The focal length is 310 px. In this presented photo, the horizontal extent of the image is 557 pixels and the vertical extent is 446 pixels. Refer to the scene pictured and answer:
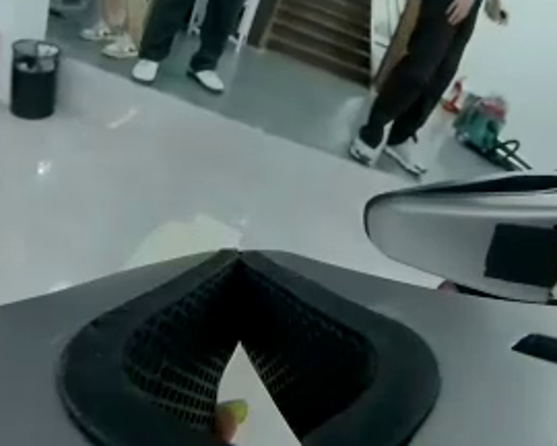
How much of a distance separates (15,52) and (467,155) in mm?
2889

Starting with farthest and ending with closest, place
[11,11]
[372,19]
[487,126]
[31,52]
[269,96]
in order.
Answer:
[372,19] → [487,126] → [269,96] → [31,52] → [11,11]

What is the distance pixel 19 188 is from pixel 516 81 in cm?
382.2

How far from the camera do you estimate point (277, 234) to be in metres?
1.296

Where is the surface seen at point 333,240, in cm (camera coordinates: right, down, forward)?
(23.0, 7.7, 139.0)

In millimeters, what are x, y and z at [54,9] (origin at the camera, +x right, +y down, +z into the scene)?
(-1584, -1385, 1472)

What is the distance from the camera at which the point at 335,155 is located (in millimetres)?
1377

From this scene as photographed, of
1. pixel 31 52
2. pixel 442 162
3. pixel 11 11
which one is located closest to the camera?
pixel 11 11

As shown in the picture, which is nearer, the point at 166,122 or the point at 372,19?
the point at 166,122

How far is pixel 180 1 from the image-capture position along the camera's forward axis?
104.2cm

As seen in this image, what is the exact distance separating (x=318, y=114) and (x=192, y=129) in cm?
76.4

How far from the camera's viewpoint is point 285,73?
2150 millimetres

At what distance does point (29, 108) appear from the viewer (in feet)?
3.498

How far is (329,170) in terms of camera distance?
55.22 inches

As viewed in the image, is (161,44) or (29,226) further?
(161,44)

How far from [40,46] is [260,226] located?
128.7cm

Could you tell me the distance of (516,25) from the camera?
2.469 meters

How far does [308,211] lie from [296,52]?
1.936 meters

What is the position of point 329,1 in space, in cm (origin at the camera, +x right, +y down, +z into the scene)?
(69.0, -250.0, 300.9)

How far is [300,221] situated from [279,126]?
17.08 inches

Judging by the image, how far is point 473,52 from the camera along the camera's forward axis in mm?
3136

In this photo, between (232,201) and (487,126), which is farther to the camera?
(487,126)

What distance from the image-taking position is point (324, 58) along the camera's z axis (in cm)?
274.3
